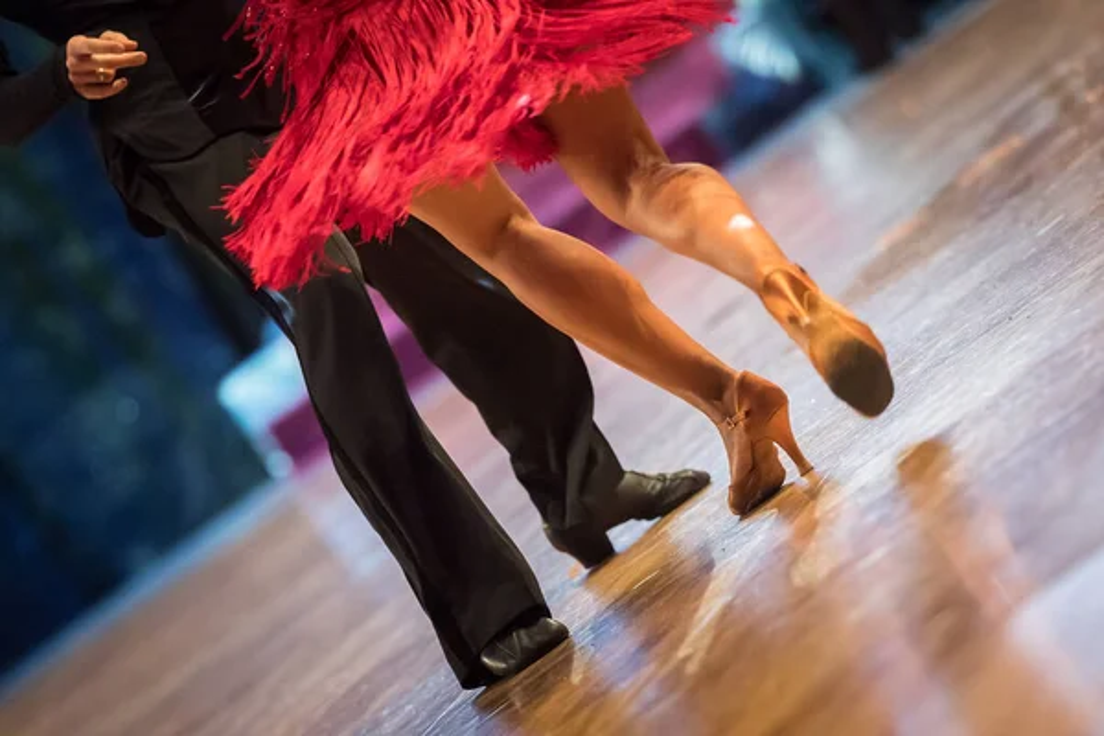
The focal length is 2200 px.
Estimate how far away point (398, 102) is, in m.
3.17
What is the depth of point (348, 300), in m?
3.45
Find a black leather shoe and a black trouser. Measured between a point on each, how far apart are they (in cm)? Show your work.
Black leather shoe: pixel (626, 508), depth ~ 392.4 cm
Black trouser: pixel (392, 427), depth ~ 346.3 cm
Difference across the image ~ 41.5 cm
Depth difference = 392.4 - 346.3 = 46.1 cm
Straight-line distance = sqrt(difference across the image**2 + depth difference**2) = sqrt(41.5**2 + 46.1**2) = 62.0 cm
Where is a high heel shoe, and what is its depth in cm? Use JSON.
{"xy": [830, 339], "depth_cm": 290.5}
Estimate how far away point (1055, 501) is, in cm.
256.7
